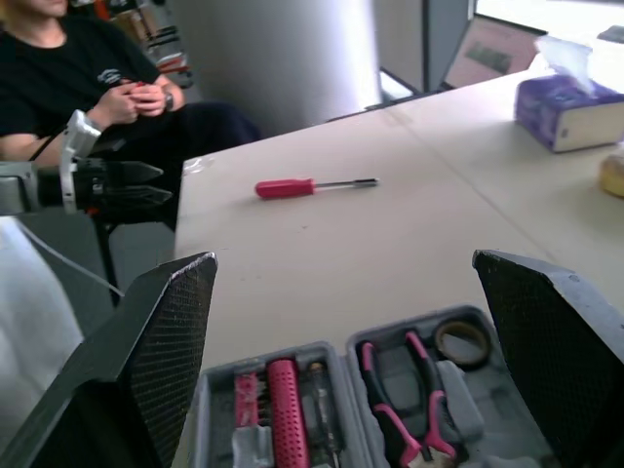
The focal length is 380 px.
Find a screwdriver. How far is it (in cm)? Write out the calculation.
Position in the image: (287, 187)
Endpoints: (255, 190), (377, 182)
Size in the image = sqrt((377 - 255)**2 + (190 - 182)**2) = 122 px
Real size ~ 17.3 cm
Distance from the camera = focal length * real size / size in the image = 380 * 17.3 / 122 = 53.9 cm
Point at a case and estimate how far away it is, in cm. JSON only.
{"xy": [542, 405], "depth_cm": 7.4}
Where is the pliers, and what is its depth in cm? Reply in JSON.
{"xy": [430, 448], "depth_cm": 24.7}
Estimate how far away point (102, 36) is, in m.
1.11
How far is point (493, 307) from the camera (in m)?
0.09
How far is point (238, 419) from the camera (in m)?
0.29
